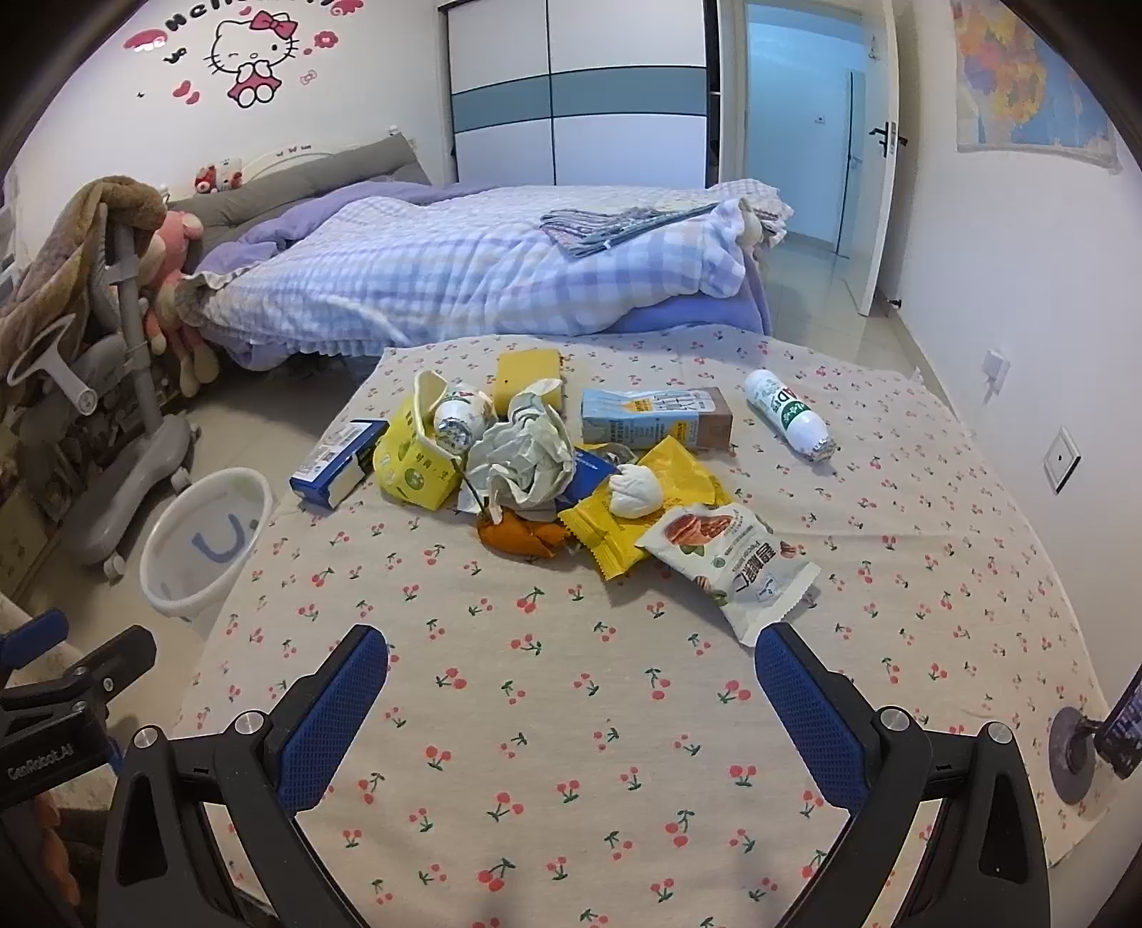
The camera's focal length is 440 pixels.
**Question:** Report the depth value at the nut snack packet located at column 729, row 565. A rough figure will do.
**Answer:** roughly 24 centimeters

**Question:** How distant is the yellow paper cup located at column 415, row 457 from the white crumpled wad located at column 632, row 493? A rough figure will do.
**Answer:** roughly 15 centimeters

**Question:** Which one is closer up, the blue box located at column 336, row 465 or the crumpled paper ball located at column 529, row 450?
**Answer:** the crumpled paper ball

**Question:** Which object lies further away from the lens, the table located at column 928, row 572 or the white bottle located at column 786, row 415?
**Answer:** the white bottle

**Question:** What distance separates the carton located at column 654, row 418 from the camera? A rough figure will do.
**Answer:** roughly 33 centimeters

